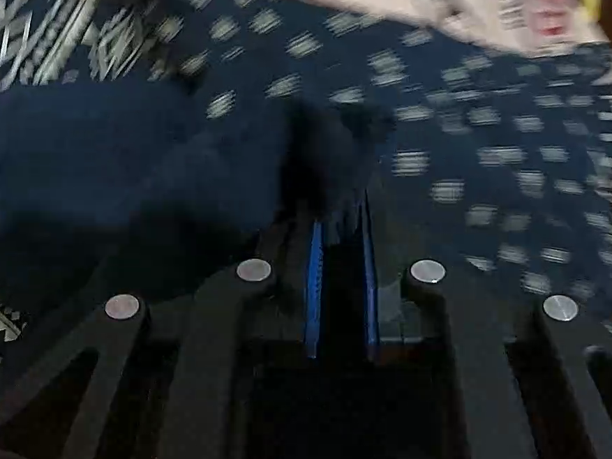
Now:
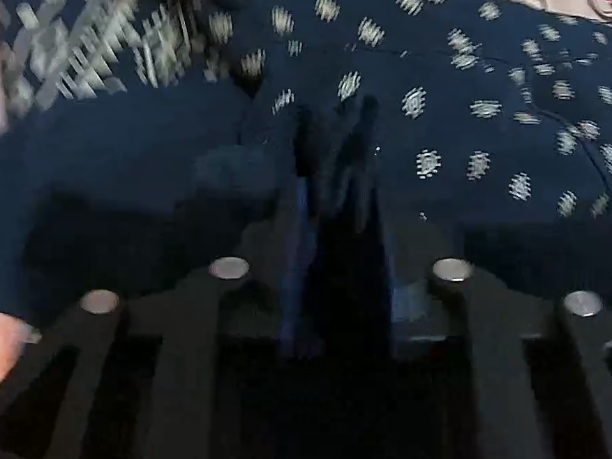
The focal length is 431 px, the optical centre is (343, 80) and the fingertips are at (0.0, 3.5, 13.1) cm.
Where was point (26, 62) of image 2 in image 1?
out of view
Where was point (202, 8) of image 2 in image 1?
[153, 14]
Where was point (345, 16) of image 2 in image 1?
[284, 29]
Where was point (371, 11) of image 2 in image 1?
[309, 27]
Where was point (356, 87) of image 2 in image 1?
[289, 92]
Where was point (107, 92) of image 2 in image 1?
[60, 81]
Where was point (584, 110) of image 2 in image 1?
[504, 136]
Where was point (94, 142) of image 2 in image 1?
[46, 128]
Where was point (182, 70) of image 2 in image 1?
[129, 67]
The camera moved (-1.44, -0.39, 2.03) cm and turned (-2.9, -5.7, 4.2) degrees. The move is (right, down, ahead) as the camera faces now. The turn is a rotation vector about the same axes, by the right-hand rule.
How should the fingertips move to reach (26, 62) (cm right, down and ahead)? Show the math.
In image 1: out of view, so can't triangulate
Depth by eye ≈ 15.4 cm
Right of the camera ≈ -14.1 cm
Down from the camera ≈ -0.8 cm
Offset = (right, down, depth) - fingertips = (-14.1, -0.8, 15.4) - (0.0, 3.5, 13.1) = (-14.1, -4.3, 2.3) cm
Between the fingers? no
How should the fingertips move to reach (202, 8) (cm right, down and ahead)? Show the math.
In image 1: (153, 14)
Lens distortion: too large to triangulate
Depth by eye ≈ 17.5 cm
Right of the camera ≈ -6.0 cm
Down from the camera ≈ -3.1 cm
Offset = (right, down, depth) - fingertips = (-6.0, -3.1, 17.5) - (0.0, 3.5, 13.1) = (-6.0, -6.6, 4.4) cm
Between the fingers? no
